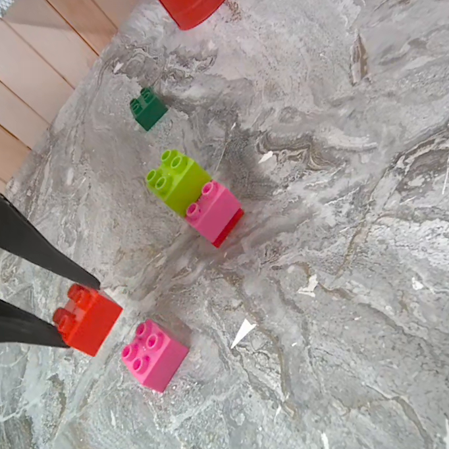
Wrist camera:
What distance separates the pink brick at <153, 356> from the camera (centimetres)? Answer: 28.6 cm.
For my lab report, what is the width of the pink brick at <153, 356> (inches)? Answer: 1.4 in.
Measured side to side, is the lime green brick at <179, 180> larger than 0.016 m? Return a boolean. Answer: True
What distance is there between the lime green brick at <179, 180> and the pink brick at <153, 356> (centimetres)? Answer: 10.8 cm.
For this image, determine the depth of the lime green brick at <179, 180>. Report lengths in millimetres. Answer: 289 mm.
